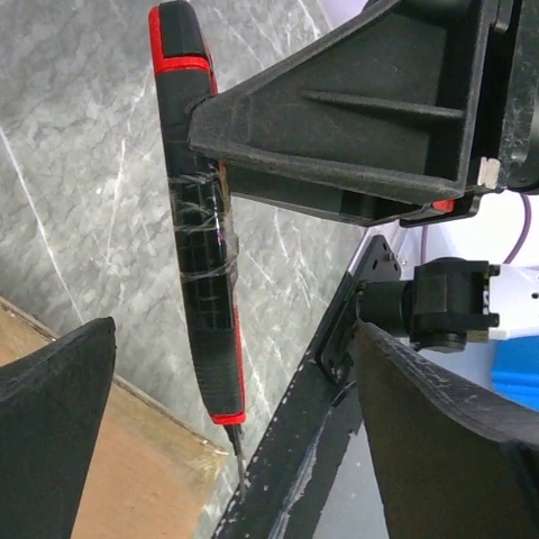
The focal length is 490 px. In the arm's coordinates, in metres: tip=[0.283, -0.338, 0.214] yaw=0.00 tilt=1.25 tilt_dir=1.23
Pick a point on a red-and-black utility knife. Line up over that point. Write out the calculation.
Red-and-black utility knife: pixel (206, 240)
Spot straight below the gripper: (201, 332)
Offset right in the image ≈ -0.008 m
Offset up in the image ≈ 0.028 m
Image right, in the arm's axes = (cos(yaw), sin(yaw)) = (cos(0.00), sin(0.00)) = (1.000, 0.000)
Image up, in the arm's axes = (-sin(yaw), cos(yaw)) = (0.000, 1.000)
Move = offset right × image right + offset up × image up = -0.008 × (1.000, 0.000) + 0.028 × (0.000, 1.000) = (-0.008, 0.028) m
New position = tip + move = (0.283, -0.338) + (-0.008, 0.028) = (0.275, -0.310) m
Distance to move = √((-0.008)² + 0.028²) = 0.029 m
Lined up before moving (within 0.02 m)? 0.029 ≥ 0.02, so no
